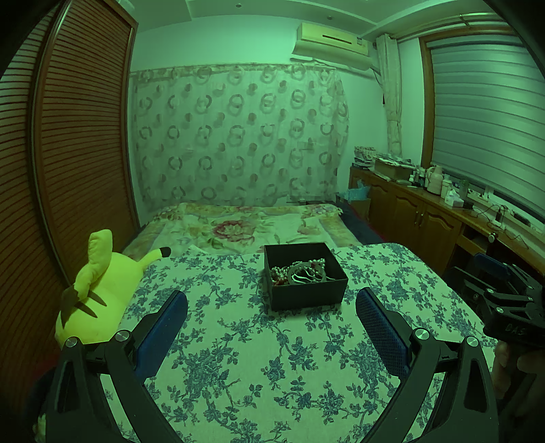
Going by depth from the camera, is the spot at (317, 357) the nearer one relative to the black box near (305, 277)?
yes
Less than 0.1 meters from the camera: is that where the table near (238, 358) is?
no
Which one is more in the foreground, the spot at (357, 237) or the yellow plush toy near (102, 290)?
the yellow plush toy near (102, 290)
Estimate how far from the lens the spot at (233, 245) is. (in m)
1.060 meters
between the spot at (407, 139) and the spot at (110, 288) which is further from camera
the spot at (407, 139)
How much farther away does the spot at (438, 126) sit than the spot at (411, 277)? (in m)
0.933 meters
